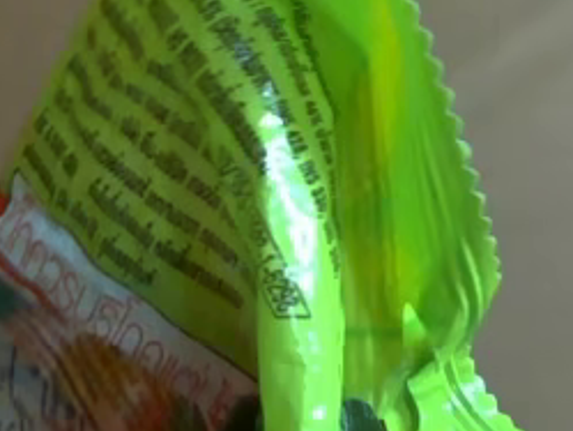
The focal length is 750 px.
What's the distance from my viewpoint to pixel (479,42)?
224 mm.
What's the distance from my viewpoint to pixel (528,150)?
221 mm.
Could you tell me how far apart pixel (528,150) and pixel (491,49) really are?
33 mm.
How far are pixel (1,144) and pixel (500,351) from each other?
175 mm.
distance from camera to pixel (491,49)?
223 mm.
